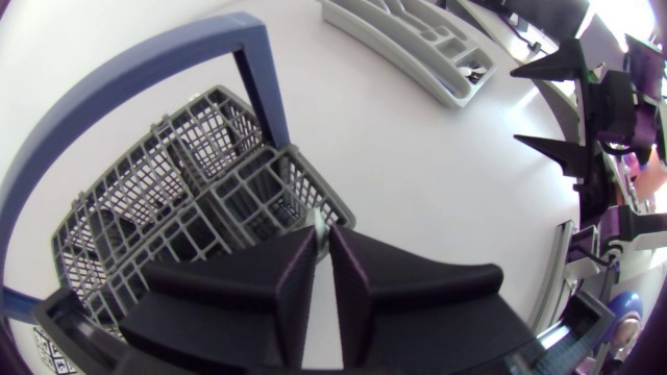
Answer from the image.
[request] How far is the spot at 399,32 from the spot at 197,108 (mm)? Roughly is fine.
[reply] roughly 406 mm
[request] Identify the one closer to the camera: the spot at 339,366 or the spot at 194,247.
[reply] the spot at 194,247
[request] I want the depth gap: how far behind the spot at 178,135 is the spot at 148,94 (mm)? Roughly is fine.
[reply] roughly 163 mm
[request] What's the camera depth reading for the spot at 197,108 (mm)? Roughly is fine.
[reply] roughly 159 mm
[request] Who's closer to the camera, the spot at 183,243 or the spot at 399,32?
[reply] the spot at 183,243
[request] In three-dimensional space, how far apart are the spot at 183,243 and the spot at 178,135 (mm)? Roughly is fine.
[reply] roughly 75 mm
